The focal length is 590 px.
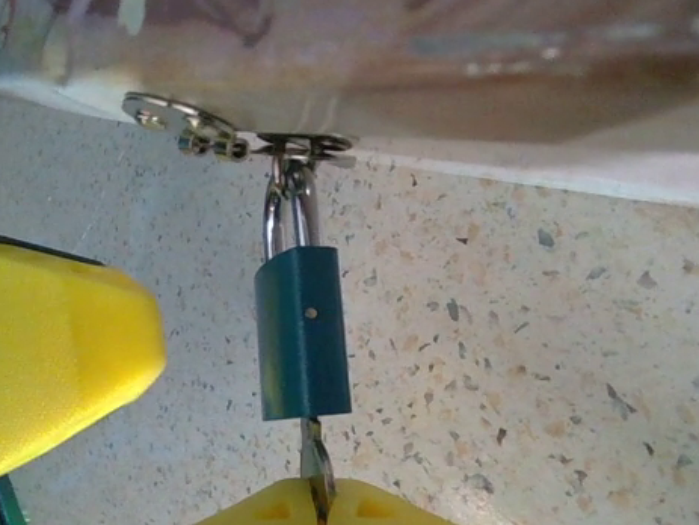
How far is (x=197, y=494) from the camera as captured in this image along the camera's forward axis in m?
0.21

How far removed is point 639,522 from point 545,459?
0.02 m

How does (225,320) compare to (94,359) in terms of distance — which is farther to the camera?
(225,320)

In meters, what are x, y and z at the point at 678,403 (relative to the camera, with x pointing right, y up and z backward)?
(0.056, -0.024, -0.103)

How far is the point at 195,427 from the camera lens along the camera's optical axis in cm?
21.3

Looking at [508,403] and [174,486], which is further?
[174,486]

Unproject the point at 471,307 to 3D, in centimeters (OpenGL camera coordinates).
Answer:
(2.7, -1.0, -13.4)

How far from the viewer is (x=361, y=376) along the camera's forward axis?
0.510 feet

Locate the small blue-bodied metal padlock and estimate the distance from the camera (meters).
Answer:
(301, 334), 0.080 meters

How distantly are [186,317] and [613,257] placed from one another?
6.26 inches

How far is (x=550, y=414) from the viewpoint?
118 millimetres

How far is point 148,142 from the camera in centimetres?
26.0

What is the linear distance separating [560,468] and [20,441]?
10.8 centimetres

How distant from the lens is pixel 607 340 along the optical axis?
0.11 metres

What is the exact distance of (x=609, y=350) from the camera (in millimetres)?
111

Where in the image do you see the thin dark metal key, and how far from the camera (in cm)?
(313, 456), 8.5 cm

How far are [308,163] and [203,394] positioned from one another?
14.6 centimetres

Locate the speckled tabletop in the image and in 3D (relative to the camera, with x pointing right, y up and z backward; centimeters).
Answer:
(585, 379), at (4.5, -2.2, -11.4)

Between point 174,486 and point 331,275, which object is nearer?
point 331,275

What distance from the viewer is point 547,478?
117 millimetres

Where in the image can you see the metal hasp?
(230, 141)
